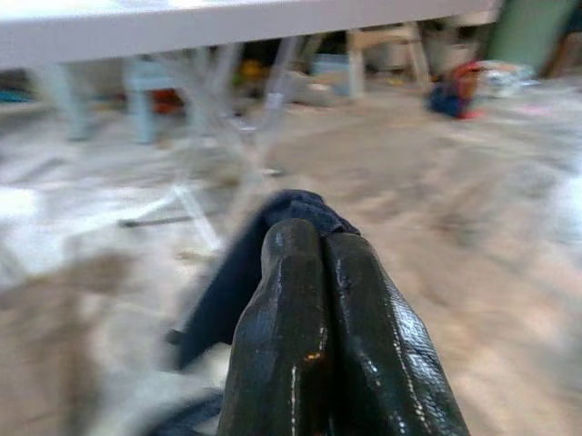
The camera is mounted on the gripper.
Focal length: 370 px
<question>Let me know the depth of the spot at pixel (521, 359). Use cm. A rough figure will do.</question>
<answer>88 centimetres.</answer>
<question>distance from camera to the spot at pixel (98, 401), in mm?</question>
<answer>811 millimetres.</answer>
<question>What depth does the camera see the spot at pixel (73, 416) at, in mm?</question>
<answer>795 millimetres.</answer>
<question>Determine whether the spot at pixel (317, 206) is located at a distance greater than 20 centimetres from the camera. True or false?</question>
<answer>False.</answer>
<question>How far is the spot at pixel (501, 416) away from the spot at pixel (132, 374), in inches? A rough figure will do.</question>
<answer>32 inches.</answer>
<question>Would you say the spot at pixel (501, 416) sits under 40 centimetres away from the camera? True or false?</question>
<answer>False.</answer>
